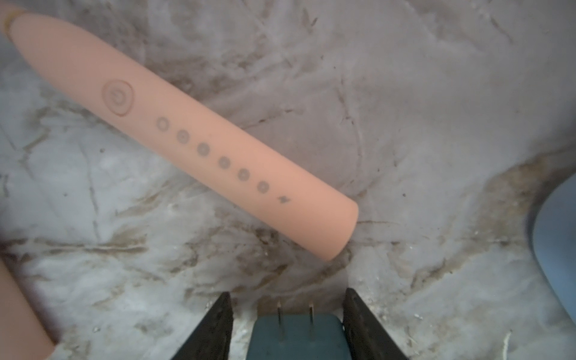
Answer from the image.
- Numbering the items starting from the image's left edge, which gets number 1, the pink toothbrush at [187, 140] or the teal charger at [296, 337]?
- The pink toothbrush
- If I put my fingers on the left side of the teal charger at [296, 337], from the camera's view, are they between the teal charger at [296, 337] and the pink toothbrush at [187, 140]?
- Yes
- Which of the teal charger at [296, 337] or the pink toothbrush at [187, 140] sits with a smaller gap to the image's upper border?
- The pink toothbrush
